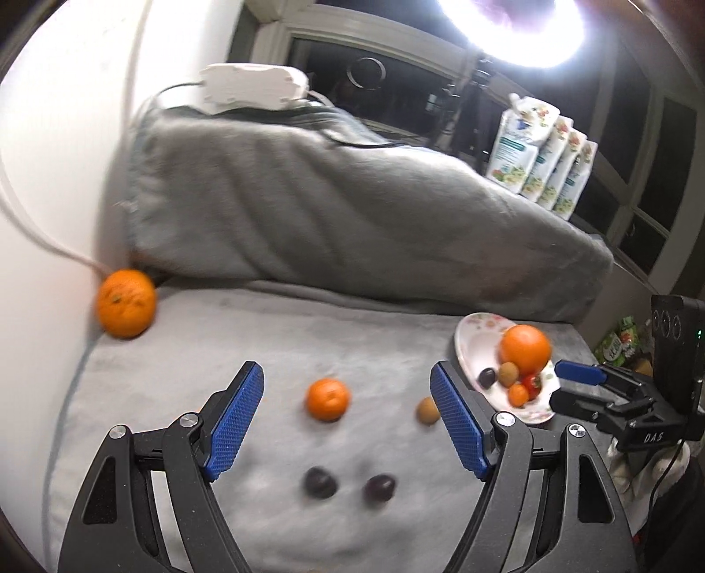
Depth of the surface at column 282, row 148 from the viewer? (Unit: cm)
23cm from the camera.
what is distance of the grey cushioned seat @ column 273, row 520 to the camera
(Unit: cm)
Roughly 14cm from the viewpoint.
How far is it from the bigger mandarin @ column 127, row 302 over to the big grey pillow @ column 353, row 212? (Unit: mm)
That's roughly 252mm.
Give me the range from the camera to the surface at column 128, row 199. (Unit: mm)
The surface at column 128, row 199 sits about 196mm away.
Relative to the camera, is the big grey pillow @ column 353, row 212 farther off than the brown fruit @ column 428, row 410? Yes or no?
yes
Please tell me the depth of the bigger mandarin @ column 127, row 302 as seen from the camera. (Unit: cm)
I'd estimate 20cm.
